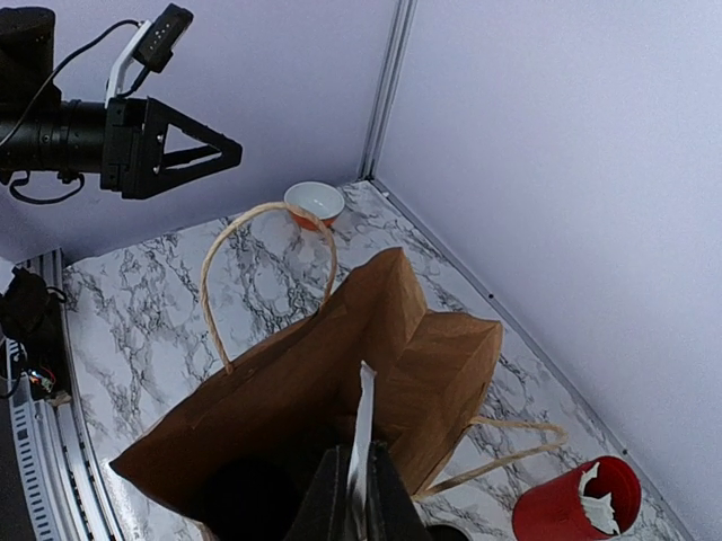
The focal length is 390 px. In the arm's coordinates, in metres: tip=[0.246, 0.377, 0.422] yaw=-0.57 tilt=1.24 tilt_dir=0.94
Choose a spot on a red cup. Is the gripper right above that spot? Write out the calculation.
Red cup: at (549, 512)
Spot straight below the gripper: (355, 464)
Offset right in the image ≈ 0.297 m
Offset up in the image ≈ 0.015 m (measured parallel to the ground, though from here the point appears below the landing spot)
Image right, in the arm's axes = (cos(yaw), sin(yaw)) = (cos(-0.57), sin(-0.57)) = (0.842, -0.540)
Image up, in the arm's axes = (-sin(yaw), cos(yaw)) = (0.540, 0.842)
Move = offset right × image right + offset up × image up = 0.297 × (0.842, -0.540) + 0.015 × (0.540, 0.842) = (0.258, -0.148) m
Target = tip + move = (0.246, 0.377) + (0.258, -0.148) = (0.504, 0.229) m
Distance to move = √(0.258² + (-0.148)²) = 0.297 m
Lined up (within 0.02 m)? 0.297 ≥ 0.02, so no
